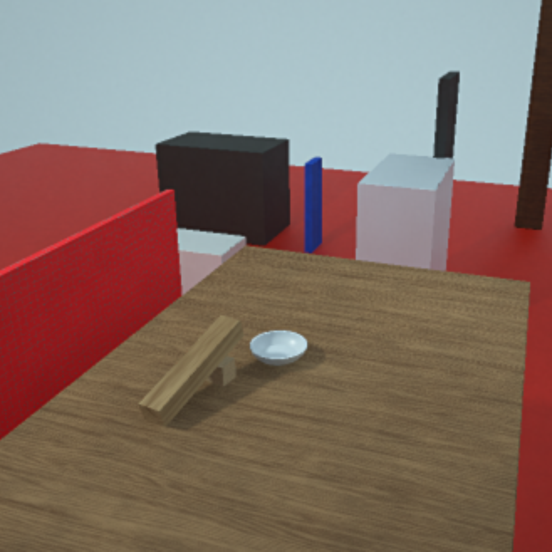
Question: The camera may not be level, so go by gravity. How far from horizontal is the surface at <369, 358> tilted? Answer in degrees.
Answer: 0

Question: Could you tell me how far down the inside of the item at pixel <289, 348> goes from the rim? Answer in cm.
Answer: 2.1

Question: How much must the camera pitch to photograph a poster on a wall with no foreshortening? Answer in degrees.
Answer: 23

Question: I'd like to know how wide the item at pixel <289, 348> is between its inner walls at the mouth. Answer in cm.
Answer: 9.6

